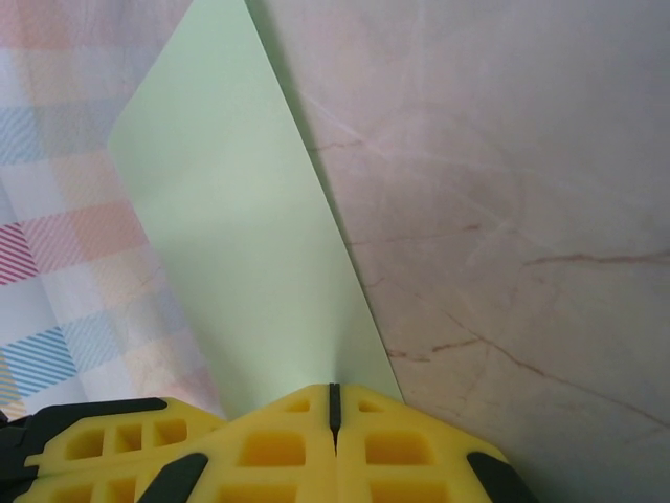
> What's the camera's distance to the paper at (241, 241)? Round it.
4 inches
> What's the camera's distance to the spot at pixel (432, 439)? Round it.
3 inches
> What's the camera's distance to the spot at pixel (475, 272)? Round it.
2 inches
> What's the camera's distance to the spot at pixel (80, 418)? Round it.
5 inches
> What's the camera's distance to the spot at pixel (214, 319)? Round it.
5 inches
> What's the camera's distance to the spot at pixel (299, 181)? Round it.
3 inches
